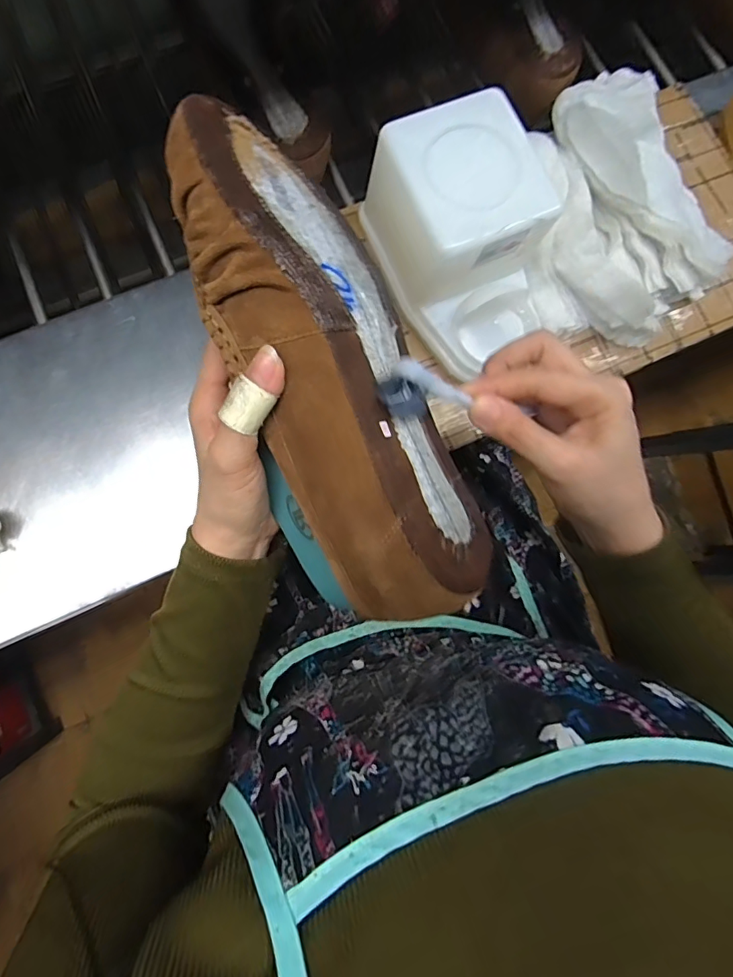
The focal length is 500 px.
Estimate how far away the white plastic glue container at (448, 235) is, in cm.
37.7
